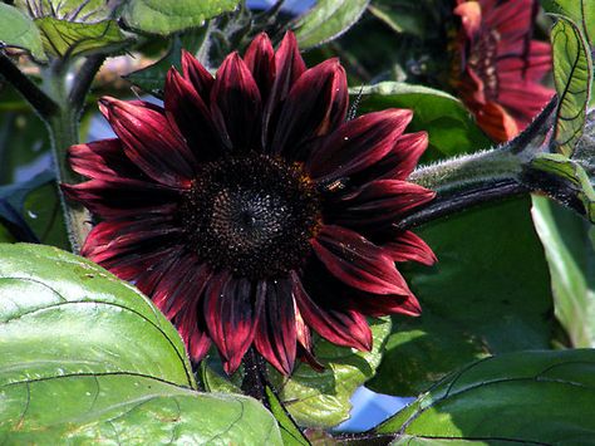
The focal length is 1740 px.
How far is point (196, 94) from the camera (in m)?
0.631
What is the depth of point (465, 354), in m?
0.739
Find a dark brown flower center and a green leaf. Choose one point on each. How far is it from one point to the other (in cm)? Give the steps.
Dark brown flower center: at (251, 215), depth ≈ 67.1 cm
Green leaf: at (470, 298), depth ≈ 75.1 cm
Gap across the image ≈ 9.9 cm
Depth gap = 75.1 - 67.1 = 8.0 cm
Total distance = √(gap across the image² + depth gap²) = √(9.9² + 8.0²) = 12.7 cm
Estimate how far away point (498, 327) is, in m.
0.753
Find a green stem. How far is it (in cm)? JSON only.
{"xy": [59, 151], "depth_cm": 69.5}
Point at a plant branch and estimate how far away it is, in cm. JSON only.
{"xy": [461, 202], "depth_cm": 65.6}
